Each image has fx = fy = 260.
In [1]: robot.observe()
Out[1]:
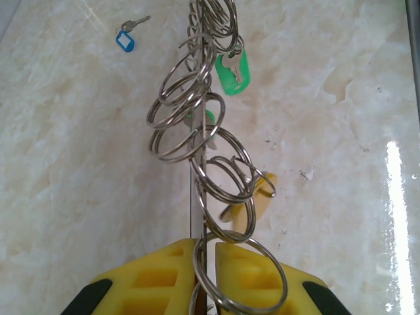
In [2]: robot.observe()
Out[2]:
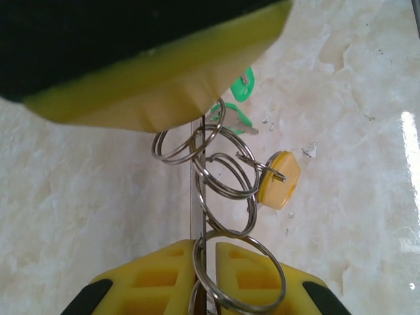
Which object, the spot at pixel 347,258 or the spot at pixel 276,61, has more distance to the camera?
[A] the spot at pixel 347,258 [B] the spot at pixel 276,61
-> B
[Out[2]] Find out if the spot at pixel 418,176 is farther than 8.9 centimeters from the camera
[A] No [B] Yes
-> B
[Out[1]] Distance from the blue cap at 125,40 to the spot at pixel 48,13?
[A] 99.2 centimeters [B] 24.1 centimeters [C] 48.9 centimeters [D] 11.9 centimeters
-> B
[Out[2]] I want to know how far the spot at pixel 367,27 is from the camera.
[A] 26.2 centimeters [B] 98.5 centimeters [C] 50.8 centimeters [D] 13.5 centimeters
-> A
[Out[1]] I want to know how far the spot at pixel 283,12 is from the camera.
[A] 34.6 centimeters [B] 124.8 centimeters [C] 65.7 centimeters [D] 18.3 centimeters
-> A
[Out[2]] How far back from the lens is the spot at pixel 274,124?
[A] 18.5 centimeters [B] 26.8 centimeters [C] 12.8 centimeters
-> B
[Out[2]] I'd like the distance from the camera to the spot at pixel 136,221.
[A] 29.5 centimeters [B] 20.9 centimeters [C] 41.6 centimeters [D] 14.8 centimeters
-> A
